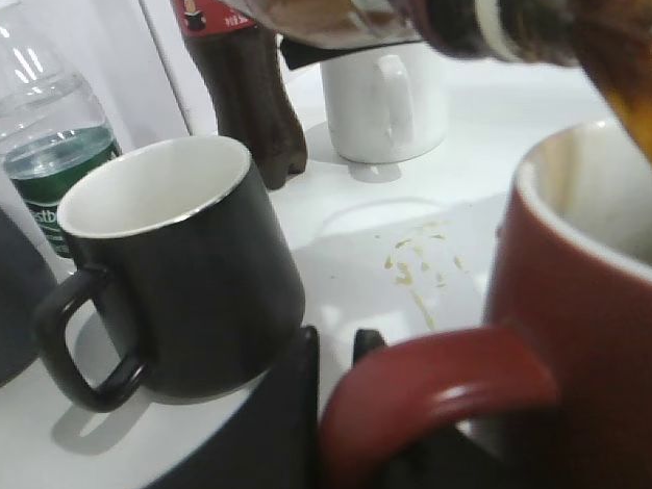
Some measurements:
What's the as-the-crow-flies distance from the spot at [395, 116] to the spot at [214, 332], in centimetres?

The distance is about 18.1 centimetres.

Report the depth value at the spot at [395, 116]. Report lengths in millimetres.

It's 308 millimetres away.

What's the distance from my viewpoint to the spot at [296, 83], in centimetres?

Depth: 49.4 centimetres.

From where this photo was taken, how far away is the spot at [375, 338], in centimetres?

Close to 11.0 centimetres.

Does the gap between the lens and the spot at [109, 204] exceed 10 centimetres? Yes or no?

Yes

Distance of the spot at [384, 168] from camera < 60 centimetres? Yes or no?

Yes

